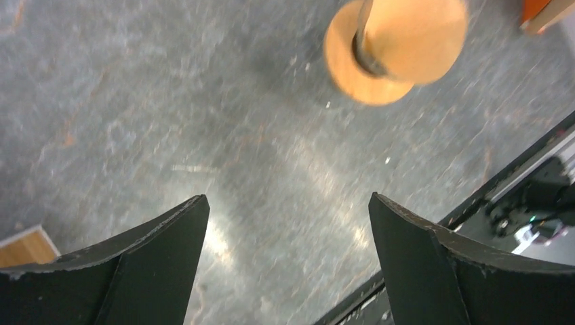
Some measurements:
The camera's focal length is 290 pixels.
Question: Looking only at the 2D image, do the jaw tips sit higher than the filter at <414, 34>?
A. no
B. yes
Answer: A. no

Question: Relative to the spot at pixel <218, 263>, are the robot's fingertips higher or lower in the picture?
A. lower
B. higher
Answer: B. higher

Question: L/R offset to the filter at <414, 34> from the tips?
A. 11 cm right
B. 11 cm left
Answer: A. 11 cm right

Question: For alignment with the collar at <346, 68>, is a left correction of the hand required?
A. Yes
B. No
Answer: B. No

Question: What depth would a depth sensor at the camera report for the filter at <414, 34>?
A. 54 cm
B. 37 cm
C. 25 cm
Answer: C. 25 cm

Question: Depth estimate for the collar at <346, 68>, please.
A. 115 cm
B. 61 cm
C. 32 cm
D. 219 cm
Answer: C. 32 cm

